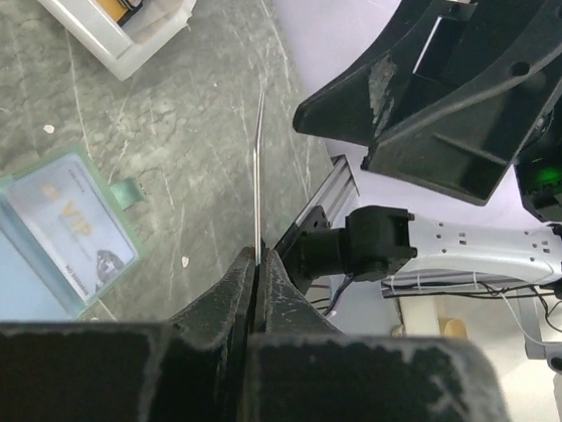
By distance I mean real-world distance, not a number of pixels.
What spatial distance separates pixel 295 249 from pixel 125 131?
0.276m

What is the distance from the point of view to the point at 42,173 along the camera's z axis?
0.259 m

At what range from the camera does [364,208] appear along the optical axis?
489 millimetres

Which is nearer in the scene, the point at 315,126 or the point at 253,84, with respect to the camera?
the point at 315,126

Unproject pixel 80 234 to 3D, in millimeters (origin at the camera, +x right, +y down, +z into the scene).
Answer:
(-142, 16, 276)

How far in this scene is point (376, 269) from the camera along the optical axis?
46.5 cm

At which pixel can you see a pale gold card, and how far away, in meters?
[71,227], 0.271 meters

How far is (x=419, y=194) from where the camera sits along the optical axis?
769mm

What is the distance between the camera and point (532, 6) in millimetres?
188

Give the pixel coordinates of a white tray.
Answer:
(117, 15)

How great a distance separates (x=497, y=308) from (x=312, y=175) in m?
0.670

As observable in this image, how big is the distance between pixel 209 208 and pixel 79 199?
151 millimetres

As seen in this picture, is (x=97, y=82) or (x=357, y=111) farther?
(x=97, y=82)

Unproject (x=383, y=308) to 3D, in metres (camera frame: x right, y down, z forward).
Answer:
(0.219, 0.208, 0.843)

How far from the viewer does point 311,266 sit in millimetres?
532

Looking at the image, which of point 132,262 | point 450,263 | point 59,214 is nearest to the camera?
point 59,214

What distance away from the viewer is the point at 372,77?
20.8 centimetres

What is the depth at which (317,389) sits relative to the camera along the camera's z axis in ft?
0.104

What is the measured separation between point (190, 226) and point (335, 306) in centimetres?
31.6
